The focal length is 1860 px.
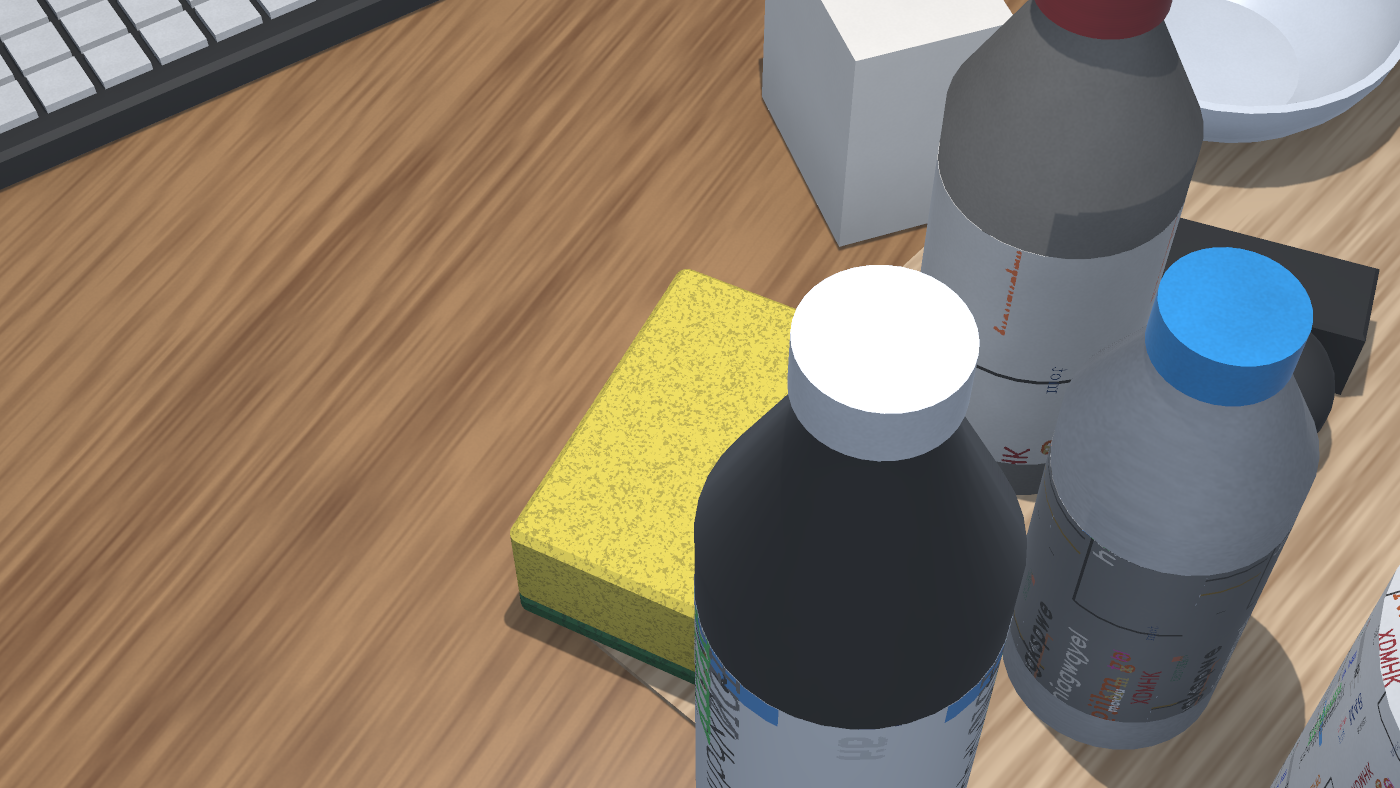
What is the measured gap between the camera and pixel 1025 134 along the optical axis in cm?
41.0

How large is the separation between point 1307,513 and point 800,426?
243 mm

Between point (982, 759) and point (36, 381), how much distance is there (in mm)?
285

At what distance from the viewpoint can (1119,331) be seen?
45.5 cm

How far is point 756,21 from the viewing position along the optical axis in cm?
62.0

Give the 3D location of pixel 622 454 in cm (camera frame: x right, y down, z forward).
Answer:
(-2.0, 1.5, 46.9)

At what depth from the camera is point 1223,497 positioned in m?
0.378

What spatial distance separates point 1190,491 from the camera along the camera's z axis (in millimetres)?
378

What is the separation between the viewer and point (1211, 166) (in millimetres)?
577

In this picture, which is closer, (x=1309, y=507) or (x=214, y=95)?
(x=1309, y=507)

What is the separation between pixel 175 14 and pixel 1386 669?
42.9 centimetres

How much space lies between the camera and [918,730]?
34.4 centimetres

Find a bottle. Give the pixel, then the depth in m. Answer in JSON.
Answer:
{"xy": [1165, 504], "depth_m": 0.380}

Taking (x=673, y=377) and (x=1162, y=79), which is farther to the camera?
(x=673, y=377)

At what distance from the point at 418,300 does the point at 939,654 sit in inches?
10.51

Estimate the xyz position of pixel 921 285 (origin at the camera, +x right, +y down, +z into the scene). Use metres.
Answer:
(0.036, -0.018, 0.302)

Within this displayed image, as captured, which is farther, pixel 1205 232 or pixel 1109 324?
pixel 1205 232

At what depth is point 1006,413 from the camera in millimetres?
477
